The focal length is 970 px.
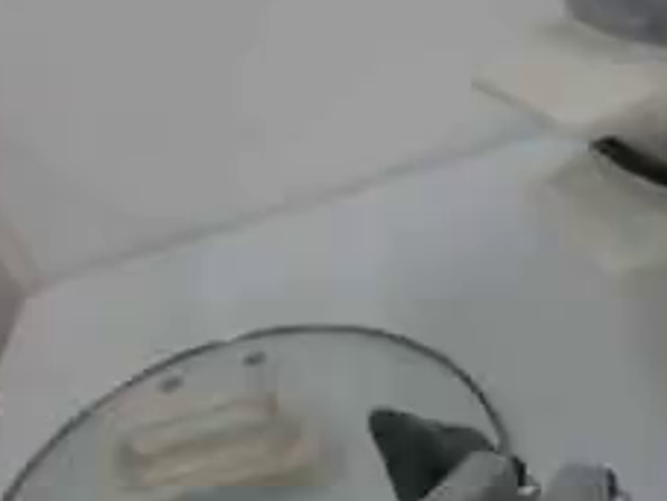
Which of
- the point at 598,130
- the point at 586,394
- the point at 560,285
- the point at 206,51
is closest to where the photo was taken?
the point at 598,130

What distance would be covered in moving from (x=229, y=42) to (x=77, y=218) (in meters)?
0.196

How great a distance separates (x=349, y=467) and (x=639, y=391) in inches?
5.62

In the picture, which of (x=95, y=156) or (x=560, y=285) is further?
(x=95, y=156)

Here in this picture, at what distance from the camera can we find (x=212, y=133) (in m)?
0.752

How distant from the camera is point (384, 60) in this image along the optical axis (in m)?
0.732

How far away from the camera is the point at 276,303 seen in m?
0.665

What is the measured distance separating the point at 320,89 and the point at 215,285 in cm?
17.0

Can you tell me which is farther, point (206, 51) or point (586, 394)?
point (206, 51)

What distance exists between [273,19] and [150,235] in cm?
20.6

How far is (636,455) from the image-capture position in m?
0.471

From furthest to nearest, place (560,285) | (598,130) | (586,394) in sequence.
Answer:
1. (560,285)
2. (586,394)
3. (598,130)

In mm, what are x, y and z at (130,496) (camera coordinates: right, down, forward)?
(-108, 130, 508)

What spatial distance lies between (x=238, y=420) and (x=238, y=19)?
1.074ft

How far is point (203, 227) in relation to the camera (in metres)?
0.787

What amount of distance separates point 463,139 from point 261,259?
0.180 metres

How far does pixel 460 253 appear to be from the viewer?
0.651 m

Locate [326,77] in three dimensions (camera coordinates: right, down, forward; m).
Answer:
(-0.008, -0.131, 0.736)

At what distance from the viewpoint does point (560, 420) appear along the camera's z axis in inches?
19.79

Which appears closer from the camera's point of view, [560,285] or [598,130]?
[598,130]

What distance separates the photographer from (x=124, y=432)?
1.811ft

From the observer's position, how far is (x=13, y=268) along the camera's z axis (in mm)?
799

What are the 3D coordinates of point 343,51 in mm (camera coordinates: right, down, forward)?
(5, -149, 728)
